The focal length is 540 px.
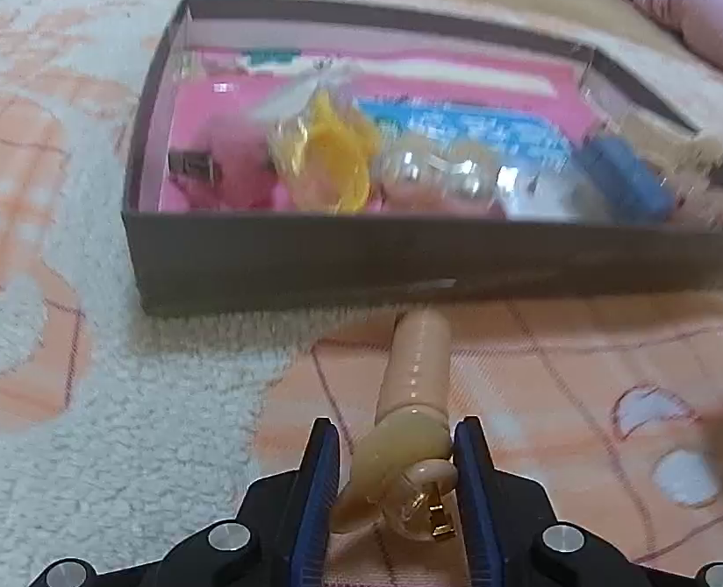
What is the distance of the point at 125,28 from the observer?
32.5 cm

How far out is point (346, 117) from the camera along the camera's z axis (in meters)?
0.196

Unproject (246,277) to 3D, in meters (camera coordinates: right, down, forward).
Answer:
(-0.034, -0.005, 0.157)

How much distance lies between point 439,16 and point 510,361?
0.859 ft

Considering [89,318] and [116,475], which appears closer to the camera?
[116,475]

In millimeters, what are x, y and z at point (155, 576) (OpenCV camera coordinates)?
(-31, 41, 67)

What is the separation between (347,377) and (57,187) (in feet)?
0.465

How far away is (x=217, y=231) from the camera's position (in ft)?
0.466

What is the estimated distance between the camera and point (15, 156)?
0.651 feet

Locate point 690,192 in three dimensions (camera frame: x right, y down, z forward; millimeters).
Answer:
(145, -46, 205)

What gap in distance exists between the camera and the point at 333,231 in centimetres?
15.1

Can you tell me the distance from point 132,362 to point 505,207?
0.150 metres

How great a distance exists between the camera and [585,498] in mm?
131

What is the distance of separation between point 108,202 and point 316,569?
6.46 inches

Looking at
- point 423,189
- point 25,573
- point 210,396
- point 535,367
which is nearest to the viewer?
point 25,573

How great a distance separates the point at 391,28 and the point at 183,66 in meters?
0.137

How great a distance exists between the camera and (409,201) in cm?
19.5

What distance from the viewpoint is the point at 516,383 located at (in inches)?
6.42

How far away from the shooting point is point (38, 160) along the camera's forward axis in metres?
0.200

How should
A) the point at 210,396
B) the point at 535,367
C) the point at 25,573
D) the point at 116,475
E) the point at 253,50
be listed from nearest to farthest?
the point at 25,573
the point at 116,475
the point at 210,396
the point at 535,367
the point at 253,50

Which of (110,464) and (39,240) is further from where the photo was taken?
(39,240)

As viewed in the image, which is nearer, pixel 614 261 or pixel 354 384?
pixel 354 384

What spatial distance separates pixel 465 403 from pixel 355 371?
0.033 m
